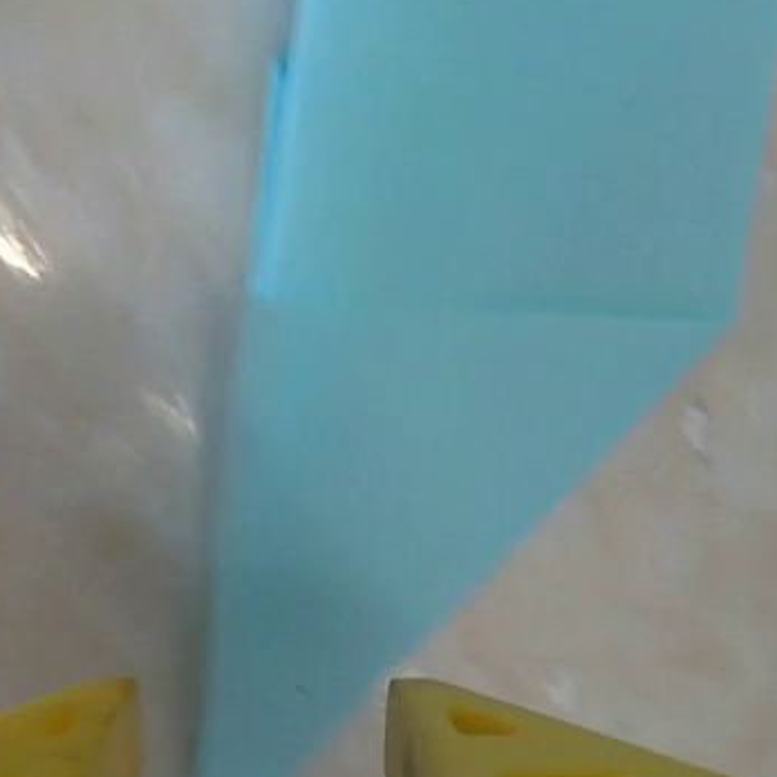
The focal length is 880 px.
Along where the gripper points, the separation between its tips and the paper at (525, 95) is 0.09 m.
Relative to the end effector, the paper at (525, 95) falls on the right.
